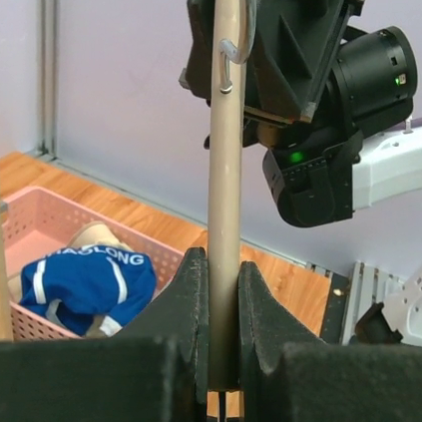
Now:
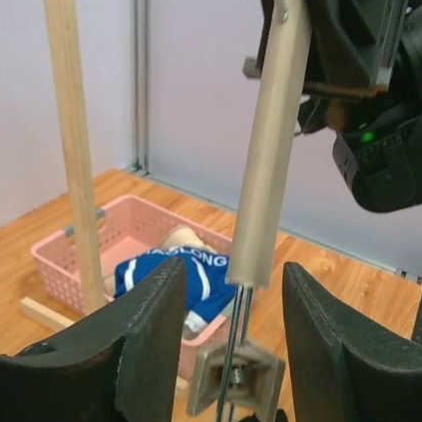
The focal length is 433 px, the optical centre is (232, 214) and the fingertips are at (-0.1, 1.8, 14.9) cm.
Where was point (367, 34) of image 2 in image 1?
[303, 69]
